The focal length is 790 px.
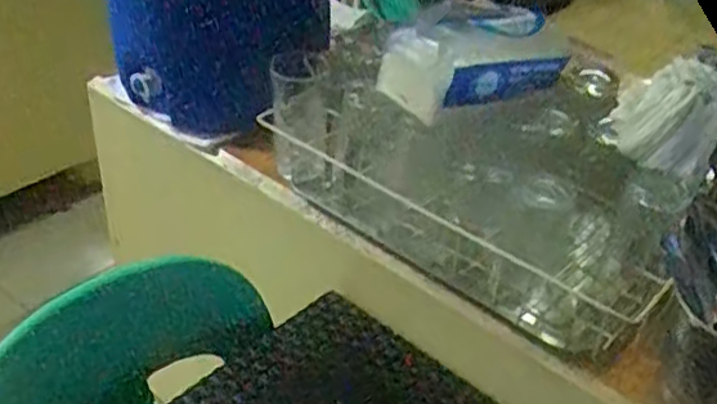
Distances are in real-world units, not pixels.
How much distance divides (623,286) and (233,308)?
451 millimetres

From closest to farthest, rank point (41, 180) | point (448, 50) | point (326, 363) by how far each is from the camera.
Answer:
point (448, 50), point (326, 363), point (41, 180)

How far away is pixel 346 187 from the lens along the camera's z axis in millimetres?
971

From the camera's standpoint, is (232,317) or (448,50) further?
(232,317)

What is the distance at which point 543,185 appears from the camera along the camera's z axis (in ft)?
2.696

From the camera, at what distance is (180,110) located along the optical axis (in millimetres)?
1187

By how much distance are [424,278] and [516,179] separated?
193 mm

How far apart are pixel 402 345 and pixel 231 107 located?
0.512 m

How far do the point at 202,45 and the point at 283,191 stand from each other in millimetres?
250

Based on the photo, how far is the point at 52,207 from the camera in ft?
7.159

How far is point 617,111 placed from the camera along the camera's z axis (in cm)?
85.5

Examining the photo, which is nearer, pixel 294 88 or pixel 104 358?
pixel 104 358

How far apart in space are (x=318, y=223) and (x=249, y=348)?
6.92 inches

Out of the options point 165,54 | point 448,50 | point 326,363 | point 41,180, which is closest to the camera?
point 448,50

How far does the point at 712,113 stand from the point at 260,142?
0.569m

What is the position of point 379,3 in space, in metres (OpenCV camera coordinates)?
(0.044, -0.422, 1.683)

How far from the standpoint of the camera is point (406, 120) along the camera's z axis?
33.47 inches

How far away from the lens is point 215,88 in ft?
3.870

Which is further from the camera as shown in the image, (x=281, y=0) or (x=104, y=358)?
(x=281, y=0)

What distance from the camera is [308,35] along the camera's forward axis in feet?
3.963

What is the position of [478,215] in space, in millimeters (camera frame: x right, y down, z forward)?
(129, 15, 855)

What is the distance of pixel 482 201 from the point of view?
0.846 metres

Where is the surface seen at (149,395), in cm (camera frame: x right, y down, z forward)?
(-24.5, 22.7, 93.0)
